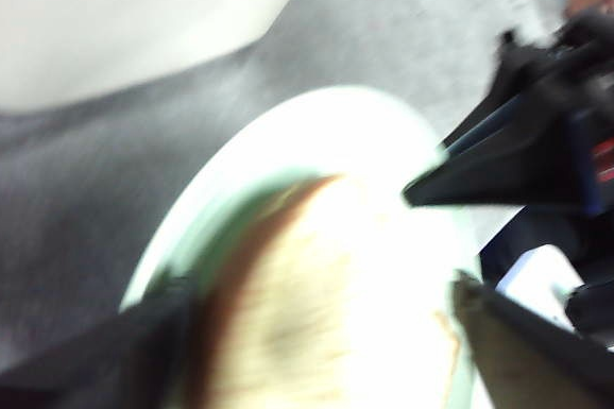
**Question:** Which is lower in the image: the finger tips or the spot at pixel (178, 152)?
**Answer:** The finger tips are lower in the image.

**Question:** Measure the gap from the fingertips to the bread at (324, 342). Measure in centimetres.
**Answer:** Looks like 1.5 cm.

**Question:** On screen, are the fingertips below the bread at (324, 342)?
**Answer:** No.

